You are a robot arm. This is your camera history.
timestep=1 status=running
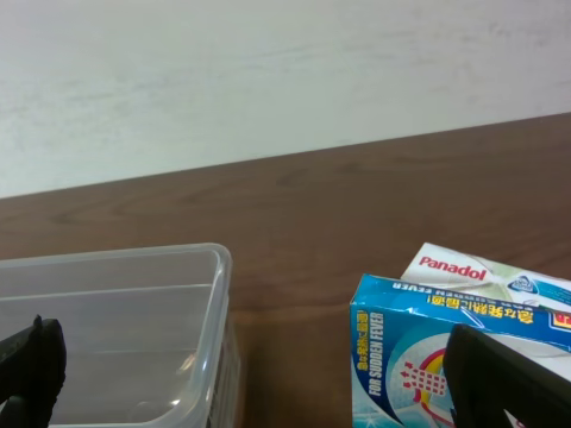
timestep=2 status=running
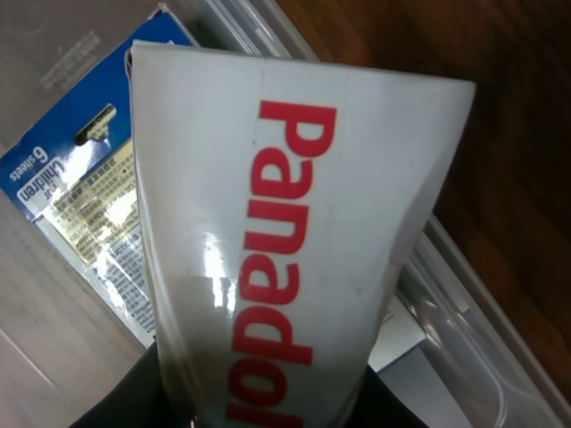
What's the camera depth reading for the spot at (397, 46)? 6.8 in
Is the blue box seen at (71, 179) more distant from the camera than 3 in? Yes
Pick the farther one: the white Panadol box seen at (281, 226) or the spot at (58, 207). The spot at (58, 207)
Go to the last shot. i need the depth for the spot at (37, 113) 6.8 in
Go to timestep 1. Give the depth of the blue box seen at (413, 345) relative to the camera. 7.6 in
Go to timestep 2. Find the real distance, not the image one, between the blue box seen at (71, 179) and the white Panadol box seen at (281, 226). 5.0 in
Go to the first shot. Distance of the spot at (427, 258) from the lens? 12.9 in
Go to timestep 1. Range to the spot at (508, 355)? 3.1 in
